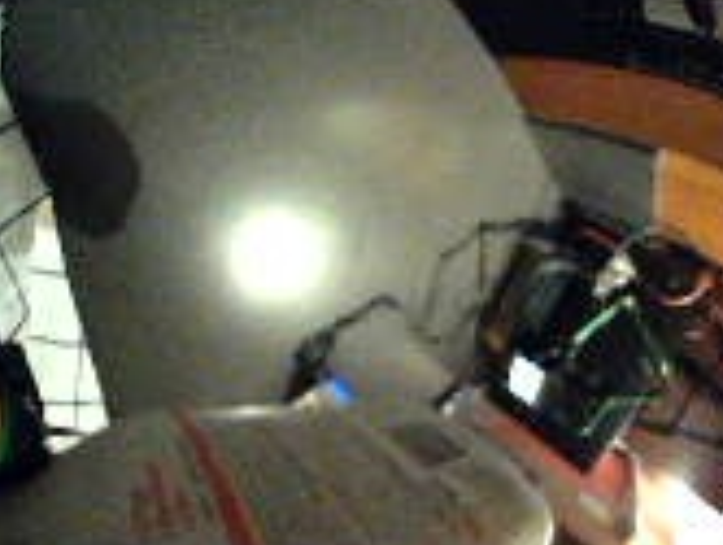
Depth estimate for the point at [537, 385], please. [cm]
58.3 cm
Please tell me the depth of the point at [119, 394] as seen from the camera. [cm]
29.3 cm
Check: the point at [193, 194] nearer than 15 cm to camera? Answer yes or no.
No
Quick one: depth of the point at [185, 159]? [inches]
10.4 in
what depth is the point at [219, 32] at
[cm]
23.2 cm
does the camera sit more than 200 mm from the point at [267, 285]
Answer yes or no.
Yes
